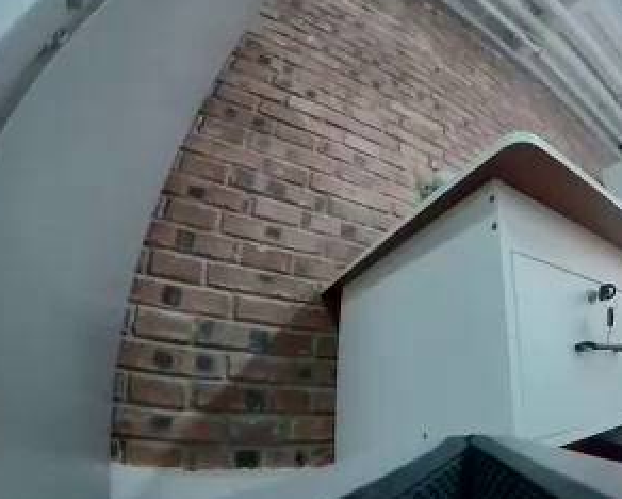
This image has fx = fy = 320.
What depth would a depth sensor at the camera report for the surface at [574, 30] (millimeters)? Just the number.
Answer:
1303
What depth would a depth sensor at the camera report for the surface at [275, 9] (millimeters)? Just the number.
Answer:
1054
What depth would a depth sensor at the camera report for the surface at [186, 408] (millimeters)? Just the number.
Answer:
612
